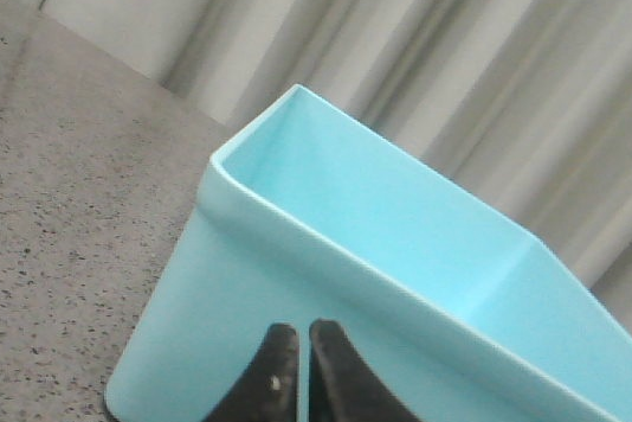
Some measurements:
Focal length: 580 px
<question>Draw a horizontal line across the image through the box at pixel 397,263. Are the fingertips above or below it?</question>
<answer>Below.</answer>
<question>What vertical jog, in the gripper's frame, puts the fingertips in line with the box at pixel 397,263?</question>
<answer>12.6 cm down.</answer>
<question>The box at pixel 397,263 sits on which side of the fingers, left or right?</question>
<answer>Right.</answer>
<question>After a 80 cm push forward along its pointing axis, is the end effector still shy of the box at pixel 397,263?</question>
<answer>No.</answer>
